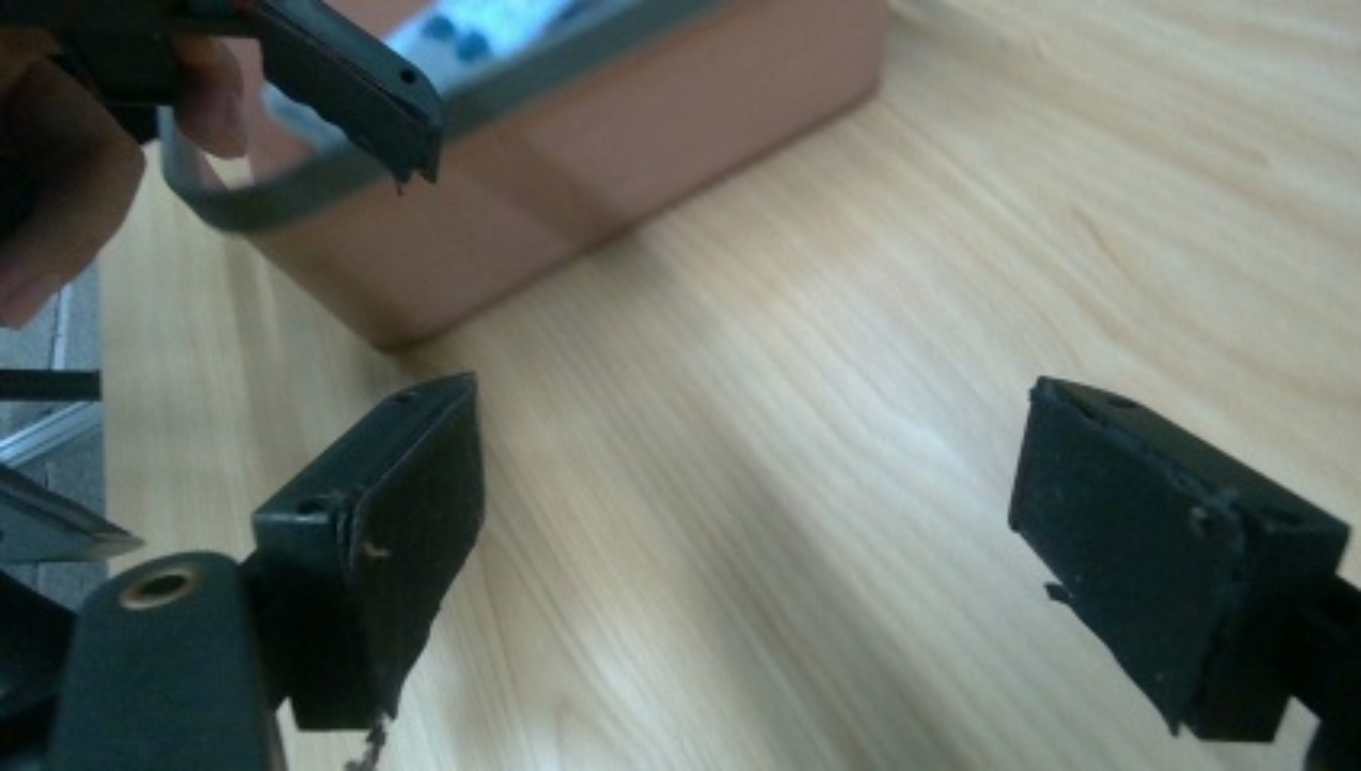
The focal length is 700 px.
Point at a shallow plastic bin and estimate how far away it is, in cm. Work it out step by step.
Pixel: (662, 88)
Opposite edges: (254, 240), (873, 82)
Size in pixels = √((873 - 254)² + (240 - 82)²) = 639 px
Real size ≈ 23.5 cm
Distance = focal length × real size / size in pixels = 700 × 23.5 / 639 = 25.7 cm
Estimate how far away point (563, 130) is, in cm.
22.9
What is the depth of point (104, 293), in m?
0.337
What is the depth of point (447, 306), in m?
0.263
